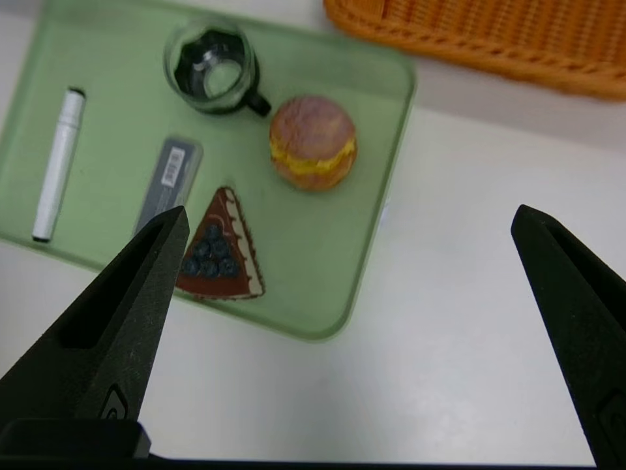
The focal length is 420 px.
- Distance between the spot at (585, 361) and the spot at (113, 160) please
a: 0.42m
b: 0.24m
c: 0.75m
d: 0.14m
- a
- Give me the depth of the spot at (246, 408).
a: 0.65m
b: 0.37m
c: 0.22m
d: 0.13m
- b
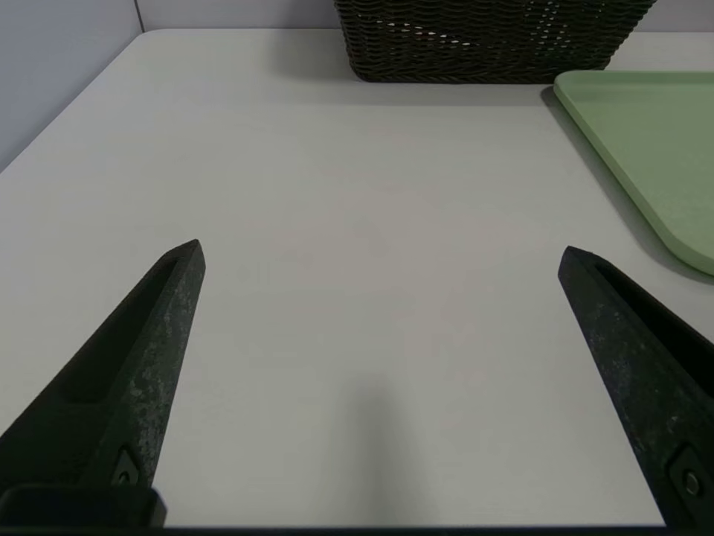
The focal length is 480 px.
- Distance between the spot at (190, 262) and the spot at (271, 63) please
a: 0.22m
b: 0.11m
c: 0.06m
d: 0.42m
- d
- Give me the depth of the spot at (422, 74).
a: 0.44m
b: 0.83m
- a
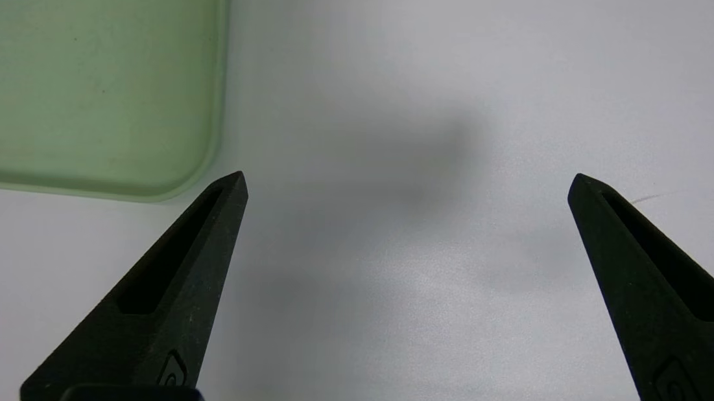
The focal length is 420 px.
- Distance between the spot at (379, 400) and the spot at (493, 308) please
a: 0.08m
b: 0.12m
c: 0.18m
- a
- Give me the depth of the spot at (110, 136).
a: 0.21m
b: 0.43m
c: 0.10m
d: 0.05m
- a
